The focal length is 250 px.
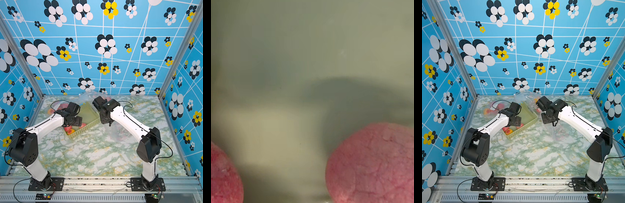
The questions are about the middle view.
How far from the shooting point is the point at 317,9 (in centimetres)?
17.7

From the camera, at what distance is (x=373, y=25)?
0.593 feet

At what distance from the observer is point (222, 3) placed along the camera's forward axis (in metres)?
0.172

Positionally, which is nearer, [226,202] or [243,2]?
[226,202]

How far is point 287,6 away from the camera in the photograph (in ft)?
0.576

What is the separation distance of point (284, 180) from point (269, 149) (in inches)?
0.91

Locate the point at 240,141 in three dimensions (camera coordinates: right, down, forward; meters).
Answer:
(-0.054, 0.027, 0.180)

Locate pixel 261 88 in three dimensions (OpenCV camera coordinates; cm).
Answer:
(-3.8, -0.9, 17.9)

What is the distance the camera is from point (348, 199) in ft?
0.445

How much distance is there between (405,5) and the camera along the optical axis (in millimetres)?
181

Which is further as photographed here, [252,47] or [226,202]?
[252,47]

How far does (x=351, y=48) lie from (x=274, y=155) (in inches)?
3.58

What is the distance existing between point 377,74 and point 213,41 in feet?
0.397

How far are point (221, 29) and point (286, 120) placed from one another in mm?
79

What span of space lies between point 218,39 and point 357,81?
0.347 ft

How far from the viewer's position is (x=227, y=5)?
0.566ft

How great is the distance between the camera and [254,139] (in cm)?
18.1

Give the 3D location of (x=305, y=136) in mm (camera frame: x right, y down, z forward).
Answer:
(-6, 23, 183)

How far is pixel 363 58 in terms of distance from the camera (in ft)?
0.597

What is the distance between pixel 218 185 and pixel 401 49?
0.147 metres
